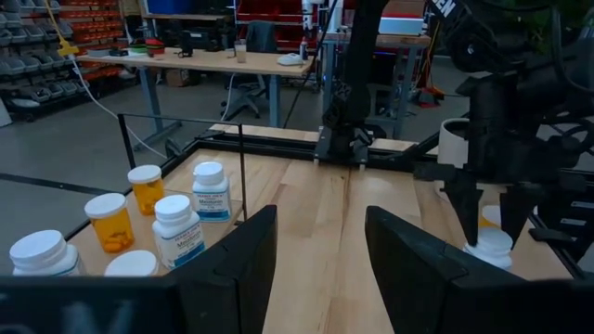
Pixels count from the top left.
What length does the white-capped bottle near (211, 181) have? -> About 3.5 inches.
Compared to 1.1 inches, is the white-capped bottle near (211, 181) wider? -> Yes.
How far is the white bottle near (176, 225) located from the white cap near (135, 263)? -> About 2.5 inches.
